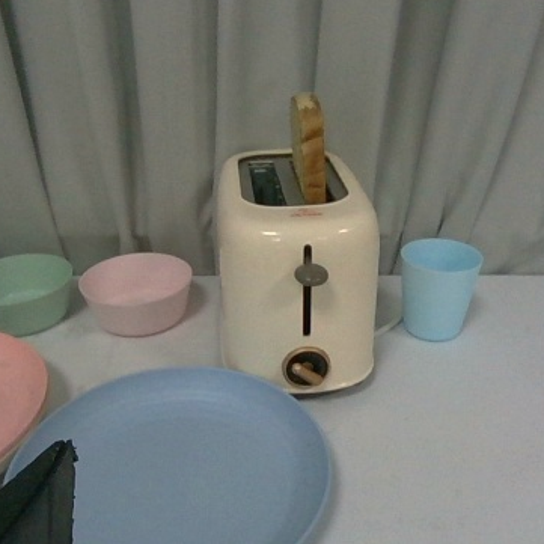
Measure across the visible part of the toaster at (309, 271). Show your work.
Actual span ≈ 12.5 cm
Opposite edges: (219, 271), (377, 271)
Span in pixels = 377 − 219 = 158 px
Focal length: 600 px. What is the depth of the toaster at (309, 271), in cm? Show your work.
Distance = focal length × actual span ÷ span in pixels = 600 × 12.5 ÷ 158 = 47.5 cm
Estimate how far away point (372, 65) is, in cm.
55.5
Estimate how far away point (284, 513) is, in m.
0.402
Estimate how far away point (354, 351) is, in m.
0.495
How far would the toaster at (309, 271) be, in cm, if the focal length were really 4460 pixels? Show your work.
Distance = focal length × actual span ÷ span in pixels = 4460 × 12.5 ÷ 158 = 352.8 cm
